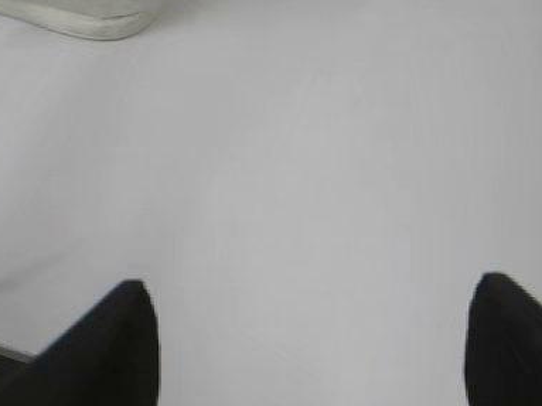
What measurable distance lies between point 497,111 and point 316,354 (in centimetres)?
18.3

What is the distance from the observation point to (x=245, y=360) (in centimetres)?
31.7

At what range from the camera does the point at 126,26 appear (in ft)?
1.416

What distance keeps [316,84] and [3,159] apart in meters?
0.179

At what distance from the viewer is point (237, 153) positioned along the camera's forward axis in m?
0.385

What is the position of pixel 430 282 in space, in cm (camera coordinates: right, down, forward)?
(7.8, 3.9, 33.5)

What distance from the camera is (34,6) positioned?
0.437 m

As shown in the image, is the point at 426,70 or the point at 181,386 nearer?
the point at 181,386

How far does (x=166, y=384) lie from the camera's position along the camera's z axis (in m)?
0.312

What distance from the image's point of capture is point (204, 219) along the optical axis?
14.18 inches

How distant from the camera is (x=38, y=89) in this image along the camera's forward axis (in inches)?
16.43

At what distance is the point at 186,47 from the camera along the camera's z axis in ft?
1.428

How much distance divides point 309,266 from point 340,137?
3.35 inches

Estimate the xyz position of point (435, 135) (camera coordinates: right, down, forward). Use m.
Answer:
(0.093, -0.039, 0.387)

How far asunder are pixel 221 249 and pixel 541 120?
198mm

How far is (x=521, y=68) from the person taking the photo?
0.415 m

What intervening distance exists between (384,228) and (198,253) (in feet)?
0.310

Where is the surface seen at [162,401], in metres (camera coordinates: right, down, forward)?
(-0.047, 0.086, 0.309)

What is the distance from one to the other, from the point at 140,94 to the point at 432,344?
22.1cm

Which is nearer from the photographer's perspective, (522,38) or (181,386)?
(181,386)
